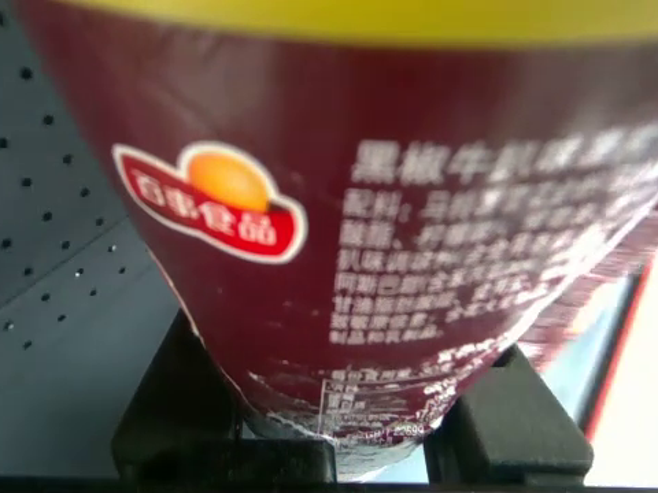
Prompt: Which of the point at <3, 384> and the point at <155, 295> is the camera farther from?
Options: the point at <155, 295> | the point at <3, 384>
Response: the point at <155, 295>

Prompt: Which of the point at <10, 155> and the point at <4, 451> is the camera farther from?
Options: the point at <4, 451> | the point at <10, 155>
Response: the point at <4, 451>

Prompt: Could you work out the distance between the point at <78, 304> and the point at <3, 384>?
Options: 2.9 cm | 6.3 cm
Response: 6.3 cm

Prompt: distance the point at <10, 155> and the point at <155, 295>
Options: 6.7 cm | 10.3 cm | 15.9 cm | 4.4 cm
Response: 15.9 cm

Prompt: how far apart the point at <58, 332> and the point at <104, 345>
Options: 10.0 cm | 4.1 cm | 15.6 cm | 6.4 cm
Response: 4.1 cm

